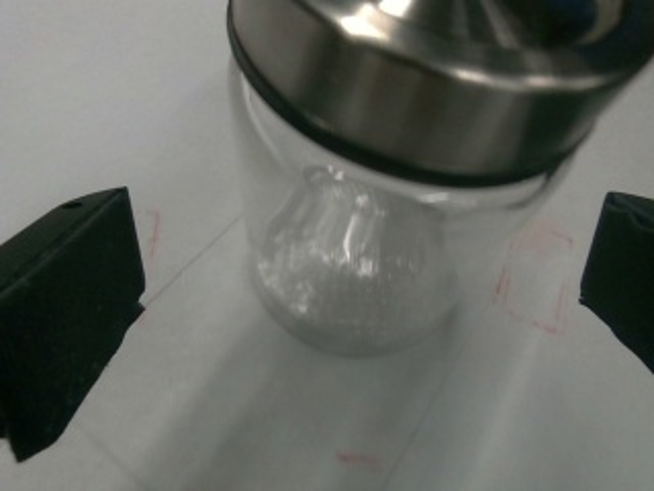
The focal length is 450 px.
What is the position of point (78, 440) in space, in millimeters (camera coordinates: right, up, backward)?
(-69, -54, -124)

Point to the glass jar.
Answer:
[362, 254]

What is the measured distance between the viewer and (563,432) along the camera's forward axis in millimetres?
137

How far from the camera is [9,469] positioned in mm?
119

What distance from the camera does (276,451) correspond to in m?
0.127

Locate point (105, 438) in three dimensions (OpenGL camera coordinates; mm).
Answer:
(-62, -54, -125)

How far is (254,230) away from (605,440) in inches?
5.33

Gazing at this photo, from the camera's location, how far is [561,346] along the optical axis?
0.151m

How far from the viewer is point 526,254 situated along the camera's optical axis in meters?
0.169

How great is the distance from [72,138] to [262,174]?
0.078 meters

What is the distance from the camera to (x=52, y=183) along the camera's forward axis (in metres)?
0.167

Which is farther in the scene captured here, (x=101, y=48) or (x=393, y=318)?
(x=101, y=48)

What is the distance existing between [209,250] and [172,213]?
0.070 feet

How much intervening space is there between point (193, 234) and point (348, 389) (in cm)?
7.7

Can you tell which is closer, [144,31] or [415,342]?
[415,342]

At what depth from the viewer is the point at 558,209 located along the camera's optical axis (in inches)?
7.19

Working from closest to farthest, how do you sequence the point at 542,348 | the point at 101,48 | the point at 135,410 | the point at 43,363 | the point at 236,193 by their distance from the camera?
the point at 43,363 < the point at 135,410 < the point at 542,348 < the point at 236,193 < the point at 101,48

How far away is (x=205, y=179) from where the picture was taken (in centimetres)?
17.4
